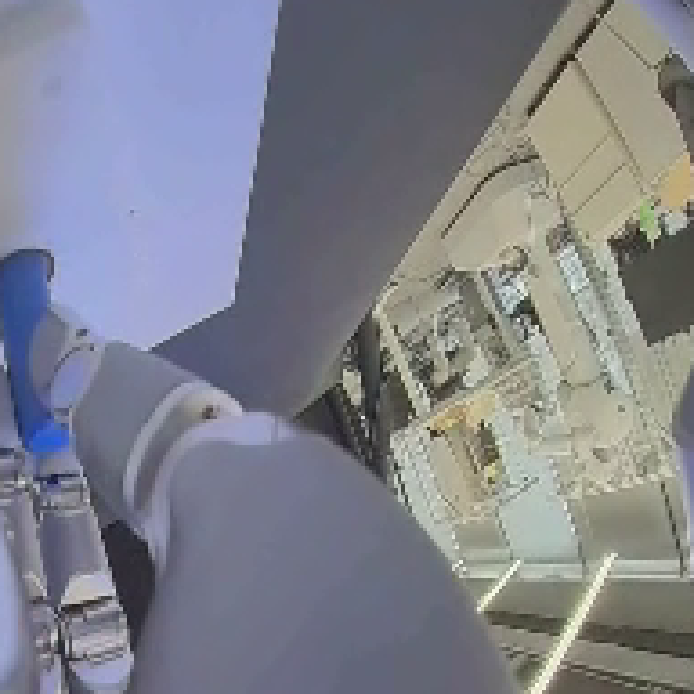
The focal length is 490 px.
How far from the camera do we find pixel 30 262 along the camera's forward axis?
0.371 feet

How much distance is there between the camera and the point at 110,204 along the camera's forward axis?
0.133 m

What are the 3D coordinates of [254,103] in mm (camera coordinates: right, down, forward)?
(-24, -60, 147)

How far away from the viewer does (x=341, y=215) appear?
0.254 m

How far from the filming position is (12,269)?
0.360ft

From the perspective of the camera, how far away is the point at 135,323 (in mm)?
197

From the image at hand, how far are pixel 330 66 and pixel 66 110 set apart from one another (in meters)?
0.086

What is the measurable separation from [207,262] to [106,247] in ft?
0.194

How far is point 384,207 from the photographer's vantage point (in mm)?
280

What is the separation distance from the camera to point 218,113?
0.139 metres

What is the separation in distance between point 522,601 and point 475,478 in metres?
1.461

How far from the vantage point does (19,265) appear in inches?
4.37

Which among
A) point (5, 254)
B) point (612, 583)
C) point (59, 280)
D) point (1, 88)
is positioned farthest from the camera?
point (612, 583)

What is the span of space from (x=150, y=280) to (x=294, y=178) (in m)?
0.065

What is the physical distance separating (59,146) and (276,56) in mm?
64

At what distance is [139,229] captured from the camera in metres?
0.153

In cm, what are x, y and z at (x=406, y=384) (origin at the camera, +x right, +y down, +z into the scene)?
(39.6, 19.1, 334.6)

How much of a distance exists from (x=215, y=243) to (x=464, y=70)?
12.3 cm

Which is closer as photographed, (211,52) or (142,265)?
(211,52)

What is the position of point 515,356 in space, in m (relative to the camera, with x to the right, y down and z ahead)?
(1.156, 0.007, 3.426)

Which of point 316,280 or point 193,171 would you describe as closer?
point 193,171

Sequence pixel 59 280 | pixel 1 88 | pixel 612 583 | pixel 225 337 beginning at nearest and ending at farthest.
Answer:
pixel 1 88
pixel 59 280
pixel 225 337
pixel 612 583

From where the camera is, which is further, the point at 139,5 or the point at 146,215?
the point at 146,215
